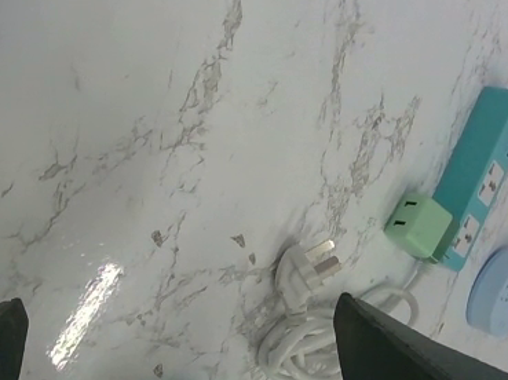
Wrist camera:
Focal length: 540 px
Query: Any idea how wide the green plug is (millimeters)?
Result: approximately 42 millimeters
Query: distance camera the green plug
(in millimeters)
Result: approximately 413 millimeters
